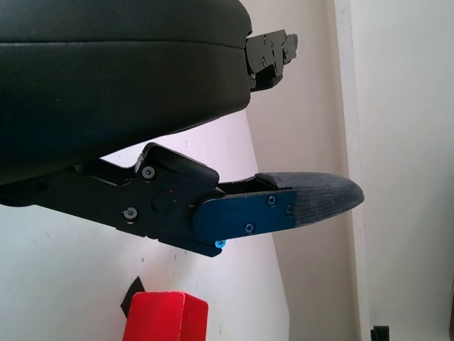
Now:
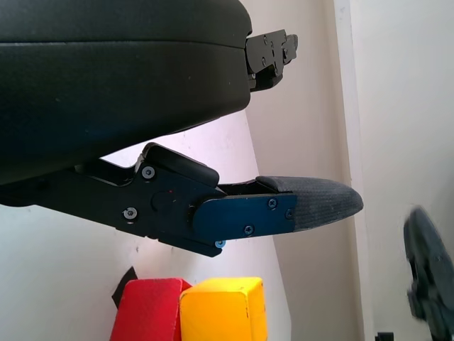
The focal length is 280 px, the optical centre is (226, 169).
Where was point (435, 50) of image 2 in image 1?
[434, 52]
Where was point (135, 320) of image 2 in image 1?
[142, 330]
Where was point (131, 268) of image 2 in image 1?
[137, 278]
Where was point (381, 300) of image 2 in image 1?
[378, 296]
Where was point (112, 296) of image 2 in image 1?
[121, 305]
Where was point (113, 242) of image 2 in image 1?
[121, 256]
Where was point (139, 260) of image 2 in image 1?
[144, 269]
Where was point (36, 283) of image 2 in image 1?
[53, 301]
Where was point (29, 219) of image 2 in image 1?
[45, 242]
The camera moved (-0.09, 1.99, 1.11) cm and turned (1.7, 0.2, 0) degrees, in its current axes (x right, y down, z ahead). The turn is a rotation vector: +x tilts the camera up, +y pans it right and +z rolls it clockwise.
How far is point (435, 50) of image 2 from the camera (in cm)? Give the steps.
Same point in image 1: (434, 52)
Lens distortion: small
Without the rotation = (434, 52) rotated by (-1.7, -0.2, 0) degrees = (430, 62)
Disparity in y = 62 - 50 = 12 px
Pixels from centre = 62 - 169 = -107 px
Depth = (focal length × move down - pixels from centre × move ahead) / disparity = (280 × 1.99 - (-107) × 1.11) / 12 = (557.2 - (-118.77)) / 12 = 675.97 / 12 = 56.3 cm
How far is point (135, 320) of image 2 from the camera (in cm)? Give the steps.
Same point in image 1: (142, 330)
Lens distortion: small
Without the rotation = (142, 330) rotated by (-1.7, -0.2, 0) degrees = (139, 341)
Disparity in y = 341 - 320 = 21 px
Pixels from centre = 341 - 169 = 172 px
Depth = (focal length × move down - pixels from centre × move ahead) / disparity = (280 × 1.99 - 172 × 1.11) / 21 = (557.2 - 190.92) / 21 = 366.28 / 21 = 17.4 cm
